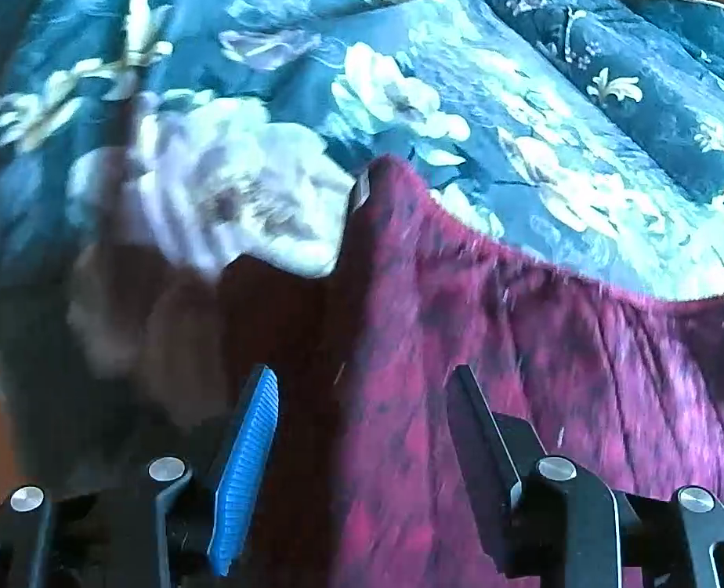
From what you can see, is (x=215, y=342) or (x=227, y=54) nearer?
(x=215, y=342)

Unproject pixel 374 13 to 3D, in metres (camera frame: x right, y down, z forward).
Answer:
(0.016, -0.374, 0.571)

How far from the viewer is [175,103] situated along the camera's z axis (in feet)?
1.069

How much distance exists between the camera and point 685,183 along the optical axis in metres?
0.870

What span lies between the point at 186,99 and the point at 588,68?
0.969 m

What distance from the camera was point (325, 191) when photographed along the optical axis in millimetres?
342

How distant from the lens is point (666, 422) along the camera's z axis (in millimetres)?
224

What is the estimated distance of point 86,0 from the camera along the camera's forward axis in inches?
13.01

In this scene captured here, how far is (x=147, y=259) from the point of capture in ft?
0.799

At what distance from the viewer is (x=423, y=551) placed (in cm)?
13.0

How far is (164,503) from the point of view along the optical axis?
2.72 inches

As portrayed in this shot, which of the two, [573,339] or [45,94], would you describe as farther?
[45,94]

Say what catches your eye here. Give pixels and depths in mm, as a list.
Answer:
- dark teal bedspread (287,50): 432 mm

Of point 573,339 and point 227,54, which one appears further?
point 227,54

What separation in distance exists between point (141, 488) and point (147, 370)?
15.4cm

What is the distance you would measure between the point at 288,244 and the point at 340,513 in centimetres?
19.7

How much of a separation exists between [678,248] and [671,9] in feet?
3.342

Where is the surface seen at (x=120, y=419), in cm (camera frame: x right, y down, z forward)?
(-10.9, 5.9, 19.5)
